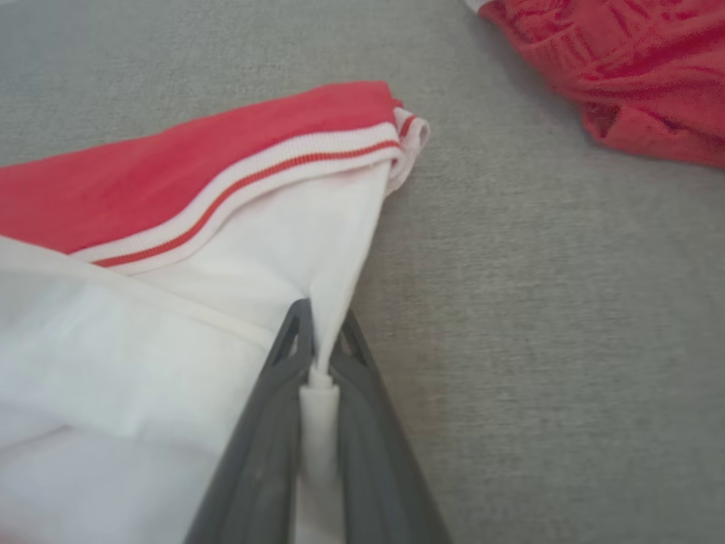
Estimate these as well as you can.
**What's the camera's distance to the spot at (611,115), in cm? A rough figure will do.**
15

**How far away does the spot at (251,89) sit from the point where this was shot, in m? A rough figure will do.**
0.17

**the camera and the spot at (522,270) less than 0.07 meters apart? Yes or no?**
No.

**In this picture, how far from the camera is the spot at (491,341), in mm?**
115

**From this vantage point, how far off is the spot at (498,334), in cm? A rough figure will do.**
12

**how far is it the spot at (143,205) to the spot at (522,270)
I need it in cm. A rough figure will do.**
14

